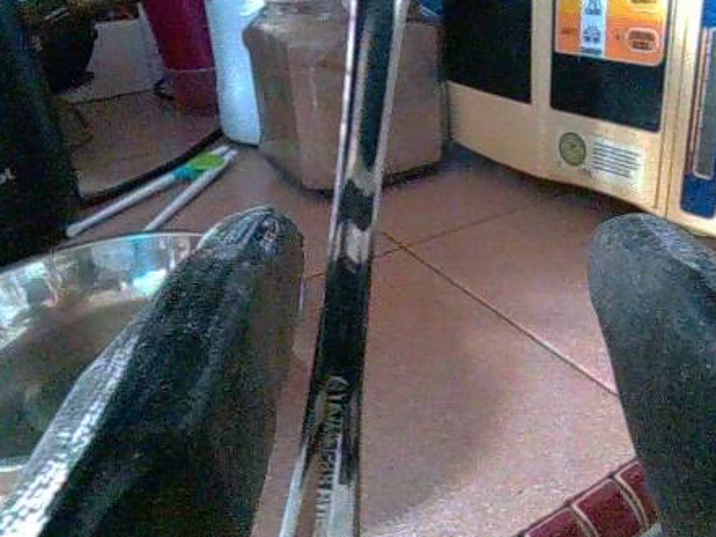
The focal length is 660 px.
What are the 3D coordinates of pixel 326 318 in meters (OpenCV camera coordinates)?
(-0.004, 0.006, 0.087)

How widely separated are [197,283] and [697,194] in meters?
0.281

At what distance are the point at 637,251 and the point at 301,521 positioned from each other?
5.5 centimetres

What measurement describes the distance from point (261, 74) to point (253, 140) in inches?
4.04

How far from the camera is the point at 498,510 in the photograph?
205 mm

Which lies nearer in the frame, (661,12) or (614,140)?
(661,12)

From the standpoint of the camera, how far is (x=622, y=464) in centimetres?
21.5

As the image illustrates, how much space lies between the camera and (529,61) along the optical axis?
0.352 m

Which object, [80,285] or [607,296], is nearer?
[607,296]

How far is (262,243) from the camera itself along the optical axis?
9.0 centimetres

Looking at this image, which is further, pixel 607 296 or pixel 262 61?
pixel 262 61

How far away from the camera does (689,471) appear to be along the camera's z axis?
0.231ft

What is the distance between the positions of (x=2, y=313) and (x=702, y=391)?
0.296 meters

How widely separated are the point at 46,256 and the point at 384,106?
0.859 feet

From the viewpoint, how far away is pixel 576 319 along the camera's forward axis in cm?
28.6

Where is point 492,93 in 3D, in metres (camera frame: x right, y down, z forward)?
(0.082, -0.108, 0.388)

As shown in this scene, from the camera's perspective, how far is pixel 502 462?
0.725 feet

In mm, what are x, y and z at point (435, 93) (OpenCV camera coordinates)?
(50, -115, 416)

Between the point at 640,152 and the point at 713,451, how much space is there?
0.906 feet

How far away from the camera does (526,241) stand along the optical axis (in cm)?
35.4

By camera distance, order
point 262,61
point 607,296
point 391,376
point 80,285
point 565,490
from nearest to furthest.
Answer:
point 607,296 → point 565,490 → point 391,376 → point 80,285 → point 262,61

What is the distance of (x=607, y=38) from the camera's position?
11.94 inches

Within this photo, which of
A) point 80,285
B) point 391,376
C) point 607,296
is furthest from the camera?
point 80,285
